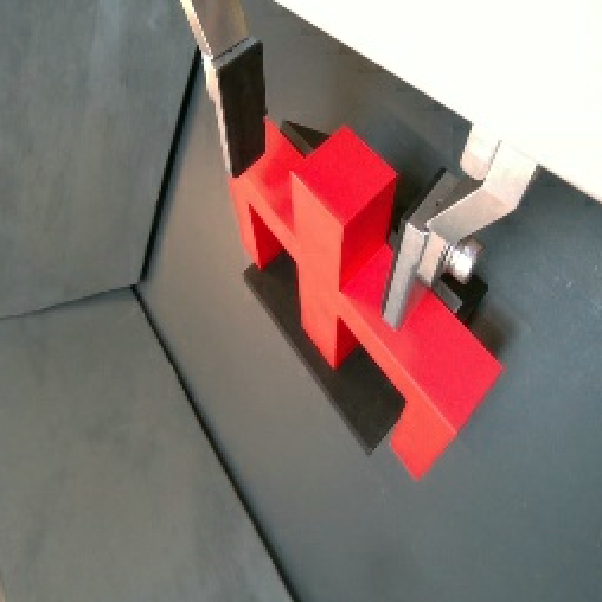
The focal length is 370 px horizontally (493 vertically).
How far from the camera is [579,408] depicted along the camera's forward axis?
17.4cm

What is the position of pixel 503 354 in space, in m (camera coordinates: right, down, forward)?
(0.105, 0.021, 0.191)

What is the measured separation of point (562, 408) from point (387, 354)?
0.10 meters

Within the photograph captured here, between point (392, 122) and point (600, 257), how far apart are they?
11.5 centimetres

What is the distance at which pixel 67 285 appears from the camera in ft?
1.30

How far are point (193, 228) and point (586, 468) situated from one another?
0.31 meters

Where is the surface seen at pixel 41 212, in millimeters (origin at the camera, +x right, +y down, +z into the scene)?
(-260, -67, 362)

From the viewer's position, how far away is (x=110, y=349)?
1.271 ft

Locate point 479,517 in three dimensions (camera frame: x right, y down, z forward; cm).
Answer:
(9.9, 9.0, 20.6)

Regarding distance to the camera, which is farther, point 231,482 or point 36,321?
point 36,321

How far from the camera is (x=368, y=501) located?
25.0 centimetres

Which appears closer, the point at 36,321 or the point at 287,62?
the point at 287,62

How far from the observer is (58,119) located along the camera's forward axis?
32.6 cm

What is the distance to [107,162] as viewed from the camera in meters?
0.34

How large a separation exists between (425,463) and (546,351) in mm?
72

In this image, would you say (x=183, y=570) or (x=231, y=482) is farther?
(x=231, y=482)

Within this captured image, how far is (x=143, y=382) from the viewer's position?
0.37 m

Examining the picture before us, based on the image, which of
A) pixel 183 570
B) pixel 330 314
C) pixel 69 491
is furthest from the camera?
pixel 69 491

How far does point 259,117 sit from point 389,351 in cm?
9.3

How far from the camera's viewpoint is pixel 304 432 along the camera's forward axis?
0.28 m

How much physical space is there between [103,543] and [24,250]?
0.24m

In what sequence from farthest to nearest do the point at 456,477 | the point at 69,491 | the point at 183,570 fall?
the point at 69,491, the point at 183,570, the point at 456,477

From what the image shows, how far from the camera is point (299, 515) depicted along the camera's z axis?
29.0cm
